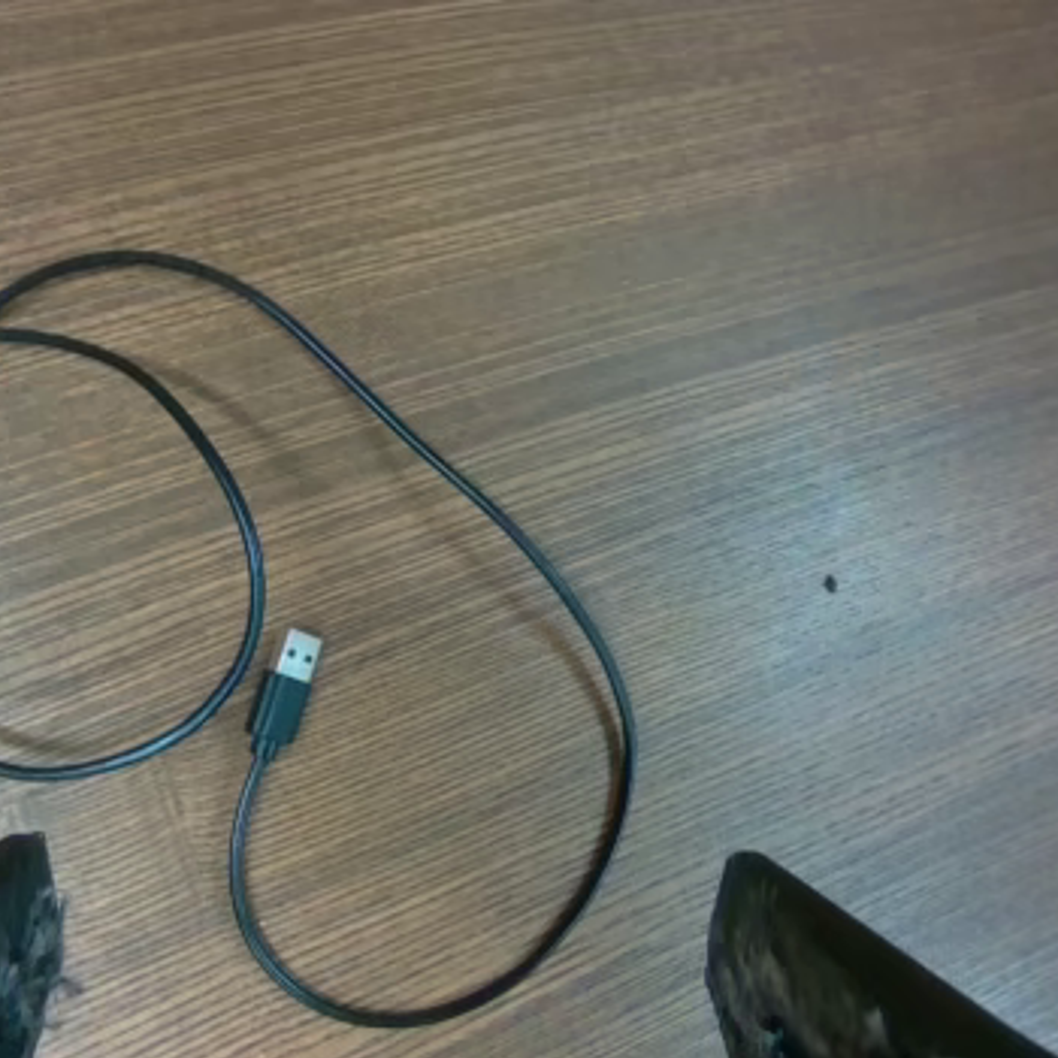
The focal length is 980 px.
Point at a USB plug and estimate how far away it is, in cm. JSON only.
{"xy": [285, 681], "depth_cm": 25.6}
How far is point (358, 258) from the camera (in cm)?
28.4
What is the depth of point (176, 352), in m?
0.268
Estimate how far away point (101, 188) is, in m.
0.268
